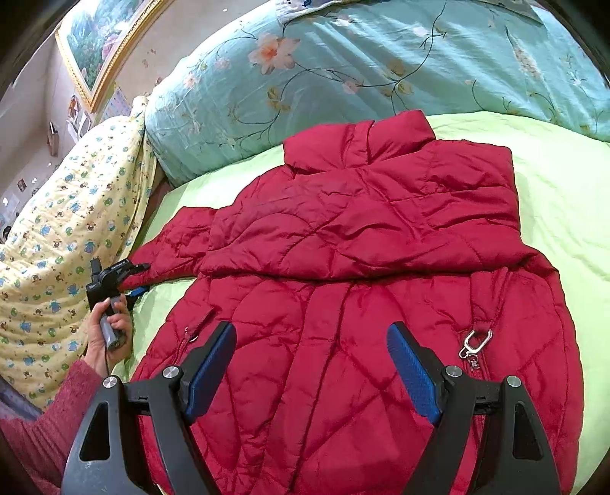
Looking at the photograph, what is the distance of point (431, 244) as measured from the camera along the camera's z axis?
19.7 cm

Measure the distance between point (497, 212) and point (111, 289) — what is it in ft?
1.99

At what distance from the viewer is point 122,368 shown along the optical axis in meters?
0.32

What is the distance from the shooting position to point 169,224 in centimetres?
46.3

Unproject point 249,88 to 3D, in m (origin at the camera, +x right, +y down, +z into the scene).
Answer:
(-0.131, -0.382, 0.405)

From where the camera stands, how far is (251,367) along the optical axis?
208mm

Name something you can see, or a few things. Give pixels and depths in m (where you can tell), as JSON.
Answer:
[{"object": "red jacket", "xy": [361, 244], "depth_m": 0.232}, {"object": "green sheet", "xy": [564, 182]}]

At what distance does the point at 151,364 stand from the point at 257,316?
189mm

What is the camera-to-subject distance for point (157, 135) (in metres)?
0.57

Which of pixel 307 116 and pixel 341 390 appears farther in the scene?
pixel 307 116

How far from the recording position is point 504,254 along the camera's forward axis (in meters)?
0.15

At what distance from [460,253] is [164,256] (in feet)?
1.65

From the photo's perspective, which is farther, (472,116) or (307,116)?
(307,116)

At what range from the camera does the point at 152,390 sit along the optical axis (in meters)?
0.06

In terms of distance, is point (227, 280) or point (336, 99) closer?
point (227, 280)

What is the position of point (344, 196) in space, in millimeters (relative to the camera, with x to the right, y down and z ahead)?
(43, -77, 271)

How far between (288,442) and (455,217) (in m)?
0.26

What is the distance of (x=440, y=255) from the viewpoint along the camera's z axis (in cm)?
18.4
